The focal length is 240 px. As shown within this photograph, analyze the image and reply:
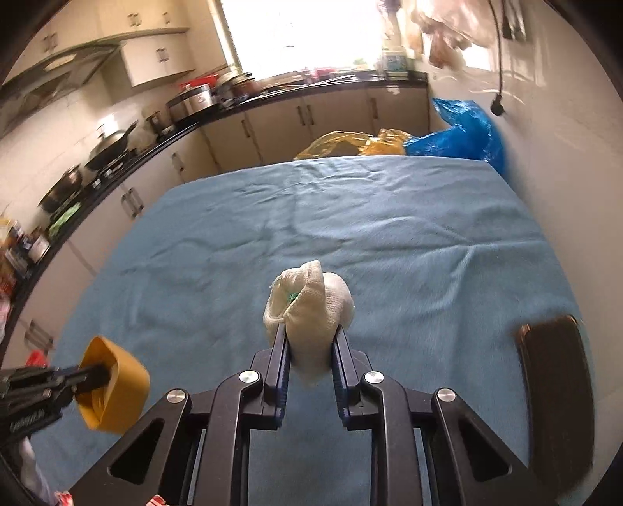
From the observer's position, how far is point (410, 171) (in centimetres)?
32.2

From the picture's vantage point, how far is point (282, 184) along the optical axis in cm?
36.2

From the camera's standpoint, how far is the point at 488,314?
5.98 inches

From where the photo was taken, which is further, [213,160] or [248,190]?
[213,160]

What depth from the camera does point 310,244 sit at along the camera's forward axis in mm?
251

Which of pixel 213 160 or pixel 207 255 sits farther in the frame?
pixel 213 160

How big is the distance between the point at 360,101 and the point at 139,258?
1.272 metres

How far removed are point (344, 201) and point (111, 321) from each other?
1.154ft

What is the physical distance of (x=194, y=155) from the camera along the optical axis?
128.3 cm

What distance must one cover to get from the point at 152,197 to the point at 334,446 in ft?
4.320

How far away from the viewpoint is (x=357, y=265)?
0.218m

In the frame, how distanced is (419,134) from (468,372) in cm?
137.3

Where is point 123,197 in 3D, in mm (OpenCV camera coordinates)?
(-867, -336, 846)

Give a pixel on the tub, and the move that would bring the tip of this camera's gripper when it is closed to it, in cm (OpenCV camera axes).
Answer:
(124,390), offset (-11.5, 3.9, -2.7)

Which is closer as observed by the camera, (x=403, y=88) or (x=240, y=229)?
(x=240, y=229)

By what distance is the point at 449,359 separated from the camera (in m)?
0.140

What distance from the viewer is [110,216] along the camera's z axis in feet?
2.587

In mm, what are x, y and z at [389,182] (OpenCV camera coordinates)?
(116, -123, 309)
